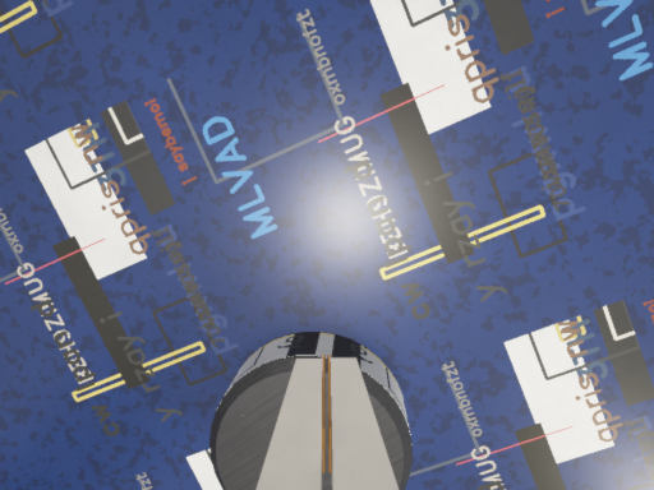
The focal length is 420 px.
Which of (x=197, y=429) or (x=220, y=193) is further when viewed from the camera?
(x=197, y=429)

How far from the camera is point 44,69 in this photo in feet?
0.61

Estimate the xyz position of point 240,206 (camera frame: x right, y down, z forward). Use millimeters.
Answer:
(-39, -18, 191)

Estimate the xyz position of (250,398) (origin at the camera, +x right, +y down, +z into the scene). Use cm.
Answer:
(-3.0, 6.2, 16.9)

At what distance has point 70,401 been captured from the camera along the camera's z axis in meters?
0.21

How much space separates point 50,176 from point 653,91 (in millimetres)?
263

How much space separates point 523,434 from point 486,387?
0.03 metres

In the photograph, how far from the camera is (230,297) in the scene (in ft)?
0.65

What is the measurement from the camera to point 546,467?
0.665ft

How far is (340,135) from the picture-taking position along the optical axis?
0.18 meters

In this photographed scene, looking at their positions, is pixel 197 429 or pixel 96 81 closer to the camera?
pixel 96 81

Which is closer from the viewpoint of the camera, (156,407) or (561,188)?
(561,188)

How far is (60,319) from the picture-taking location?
8.16 inches

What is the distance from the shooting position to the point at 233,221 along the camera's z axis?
193 millimetres

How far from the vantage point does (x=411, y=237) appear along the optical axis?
18.8 centimetres

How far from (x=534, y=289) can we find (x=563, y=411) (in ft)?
0.20

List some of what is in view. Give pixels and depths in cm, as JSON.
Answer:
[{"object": "can", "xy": [265, 396], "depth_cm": 16.8}]

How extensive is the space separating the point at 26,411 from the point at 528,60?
290 mm
